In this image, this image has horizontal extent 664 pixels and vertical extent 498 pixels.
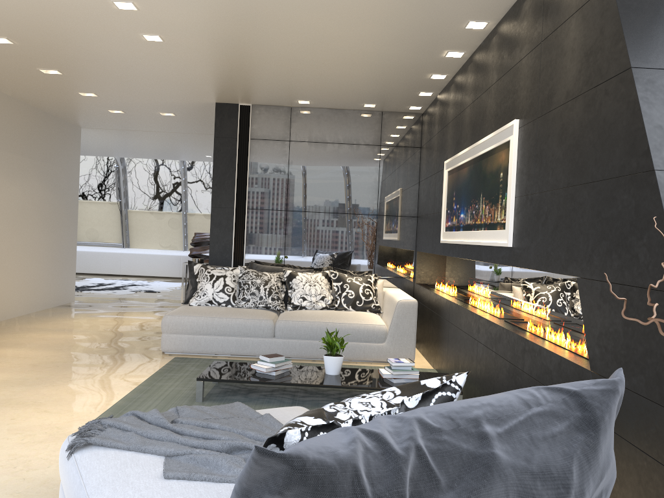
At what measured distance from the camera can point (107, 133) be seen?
33.0 ft

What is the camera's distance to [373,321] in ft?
19.7

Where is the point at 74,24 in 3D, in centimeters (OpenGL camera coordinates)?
(-208, 181, -464)

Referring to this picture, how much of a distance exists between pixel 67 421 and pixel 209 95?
169 inches

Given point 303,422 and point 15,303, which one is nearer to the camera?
point 303,422

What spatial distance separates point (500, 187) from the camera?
3900mm

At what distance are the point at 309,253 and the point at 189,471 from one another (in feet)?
17.5

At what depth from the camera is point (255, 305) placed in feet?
20.8

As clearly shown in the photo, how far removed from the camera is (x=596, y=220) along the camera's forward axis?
8.34 feet

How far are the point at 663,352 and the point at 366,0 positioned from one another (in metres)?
2.93

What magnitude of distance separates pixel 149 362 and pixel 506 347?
344 cm

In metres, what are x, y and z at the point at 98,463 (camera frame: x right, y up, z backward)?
(-0.85, -0.78, -2.08)

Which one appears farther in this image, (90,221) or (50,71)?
(90,221)

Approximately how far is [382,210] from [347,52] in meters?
2.63

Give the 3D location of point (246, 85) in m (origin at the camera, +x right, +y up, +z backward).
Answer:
(-0.94, 1.79, -6.31)

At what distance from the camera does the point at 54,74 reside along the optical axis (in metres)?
6.23

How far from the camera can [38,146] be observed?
819cm

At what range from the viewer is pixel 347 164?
23.8ft

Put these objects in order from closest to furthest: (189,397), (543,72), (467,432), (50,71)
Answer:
(467,432) < (543,72) < (189,397) < (50,71)

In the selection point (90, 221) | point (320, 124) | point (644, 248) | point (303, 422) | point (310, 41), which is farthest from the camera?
point (90, 221)

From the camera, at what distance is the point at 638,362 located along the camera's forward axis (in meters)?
2.16

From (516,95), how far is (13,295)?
22.8 ft

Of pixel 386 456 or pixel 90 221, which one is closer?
pixel 386 456
